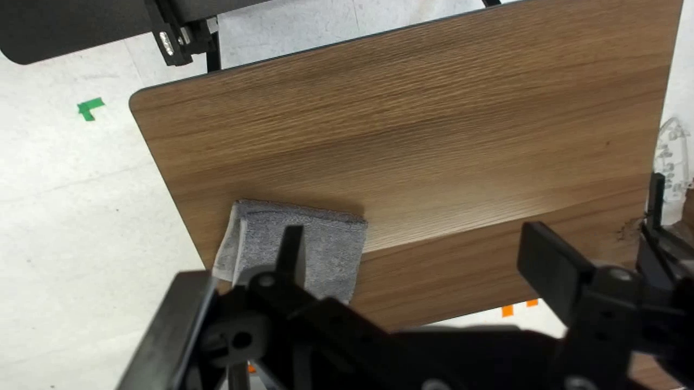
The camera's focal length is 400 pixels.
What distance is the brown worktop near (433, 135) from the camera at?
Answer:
477 mm
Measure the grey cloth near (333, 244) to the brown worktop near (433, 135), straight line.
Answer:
184 mm
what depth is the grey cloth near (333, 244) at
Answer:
510 mm
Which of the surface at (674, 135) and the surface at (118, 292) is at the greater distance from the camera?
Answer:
the surface at (118, 292)
